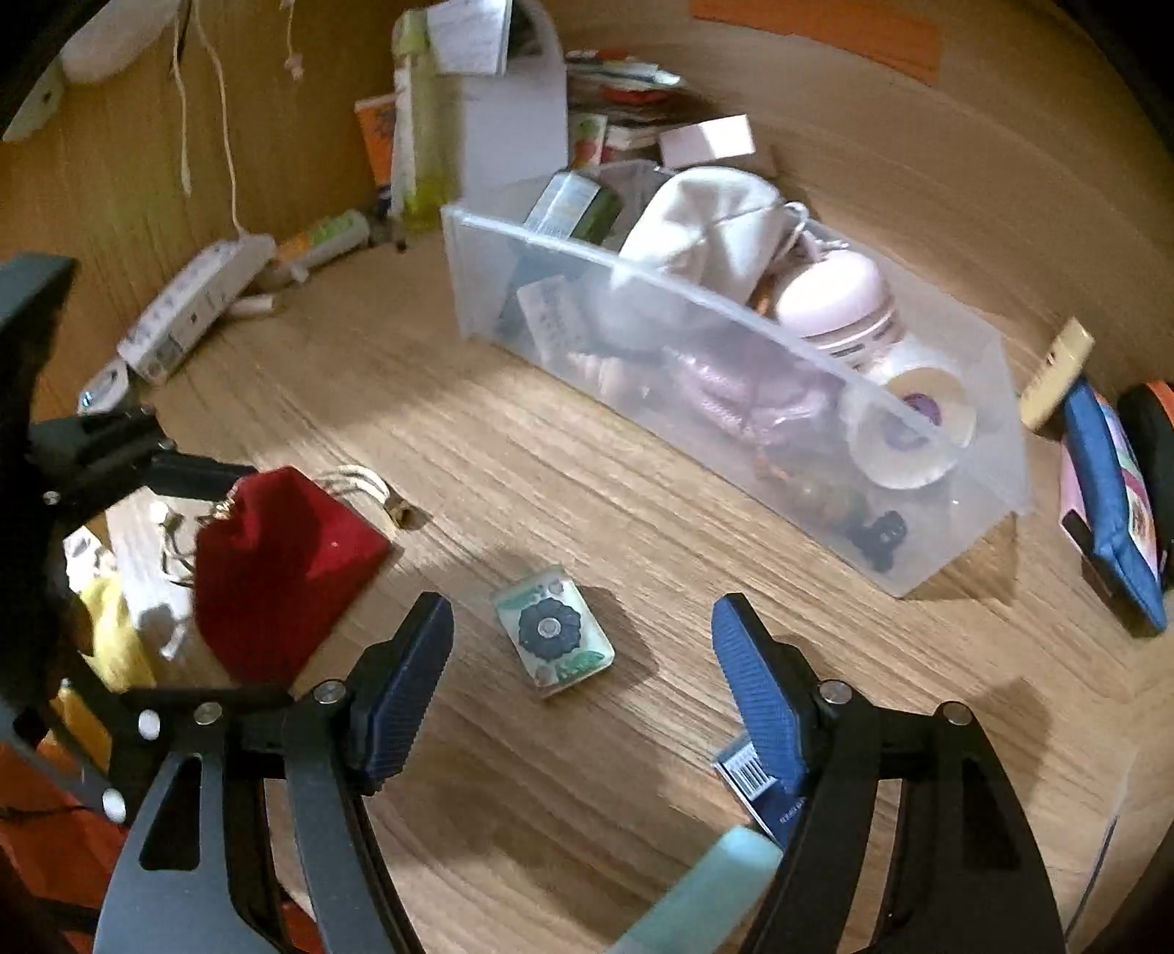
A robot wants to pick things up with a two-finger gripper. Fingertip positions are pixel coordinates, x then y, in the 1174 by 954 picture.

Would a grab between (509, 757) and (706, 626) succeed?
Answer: No

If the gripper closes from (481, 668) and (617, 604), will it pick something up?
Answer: Yes

